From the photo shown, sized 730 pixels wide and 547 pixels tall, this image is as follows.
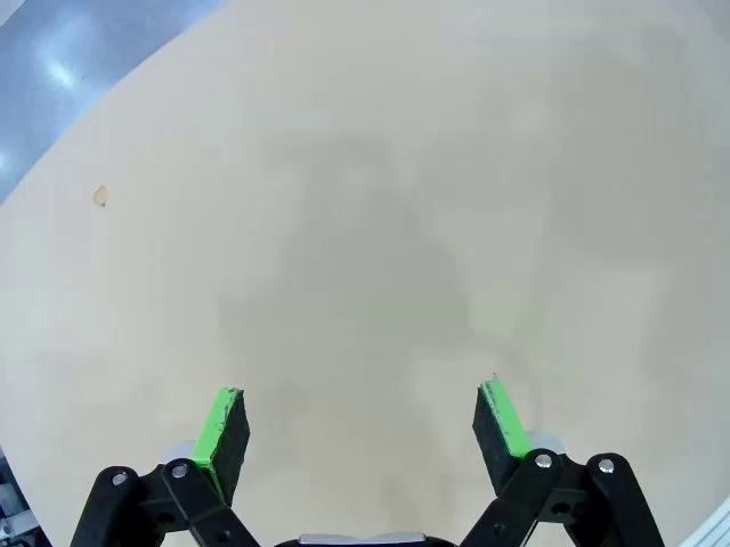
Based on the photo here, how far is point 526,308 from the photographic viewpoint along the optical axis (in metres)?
0.245

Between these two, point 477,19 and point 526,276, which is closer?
point 526,276

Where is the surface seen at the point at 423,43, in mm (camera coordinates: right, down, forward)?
(45, -179, 276)

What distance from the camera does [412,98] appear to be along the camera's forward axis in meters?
0.270

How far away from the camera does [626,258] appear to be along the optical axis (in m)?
0.242

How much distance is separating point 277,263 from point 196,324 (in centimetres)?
7.1

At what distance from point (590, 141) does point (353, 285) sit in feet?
0.647

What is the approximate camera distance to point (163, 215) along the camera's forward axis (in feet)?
0.912

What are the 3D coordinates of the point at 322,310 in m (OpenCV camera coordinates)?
(-0.026, 0.019, 0.258)

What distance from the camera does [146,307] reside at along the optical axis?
10.67 inches

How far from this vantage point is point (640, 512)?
3.09 inches

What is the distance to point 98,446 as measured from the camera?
263 millimetres

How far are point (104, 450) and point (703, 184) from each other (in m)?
0.517

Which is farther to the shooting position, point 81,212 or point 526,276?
point 81,212

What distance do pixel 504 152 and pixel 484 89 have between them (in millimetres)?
51

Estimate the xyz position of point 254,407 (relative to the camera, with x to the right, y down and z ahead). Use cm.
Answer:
(-7.1, 8.3, 25.5)

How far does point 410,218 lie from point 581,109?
0.156 m

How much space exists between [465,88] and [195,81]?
21.3 cm

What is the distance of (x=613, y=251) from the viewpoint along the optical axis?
24.3 centimetres

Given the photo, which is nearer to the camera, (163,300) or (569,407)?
(569,407)

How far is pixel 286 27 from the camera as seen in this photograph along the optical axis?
28.9 centimetres
